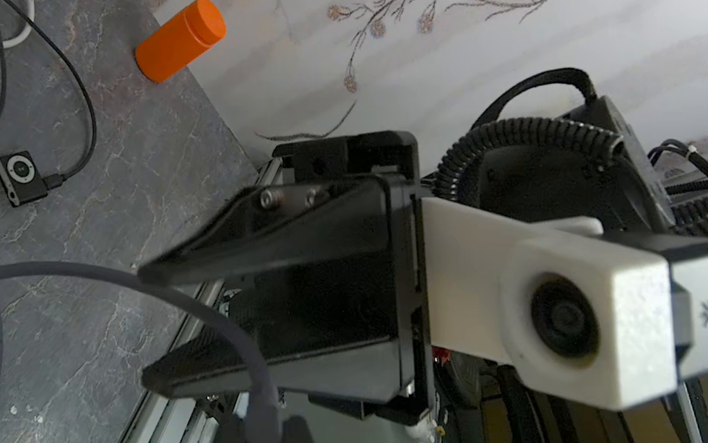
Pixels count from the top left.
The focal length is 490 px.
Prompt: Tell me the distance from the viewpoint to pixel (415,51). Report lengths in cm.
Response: 72.0 centimeters

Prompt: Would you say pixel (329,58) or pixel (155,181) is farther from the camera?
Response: pixel (329,58)

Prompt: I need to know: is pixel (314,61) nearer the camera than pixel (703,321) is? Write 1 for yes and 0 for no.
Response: 0

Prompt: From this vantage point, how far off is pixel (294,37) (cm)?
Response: 71.8 centimeters

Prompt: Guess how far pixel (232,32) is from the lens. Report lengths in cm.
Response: 71.8 centimeters

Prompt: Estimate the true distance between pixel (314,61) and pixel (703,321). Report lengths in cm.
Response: 67.1 centimeters

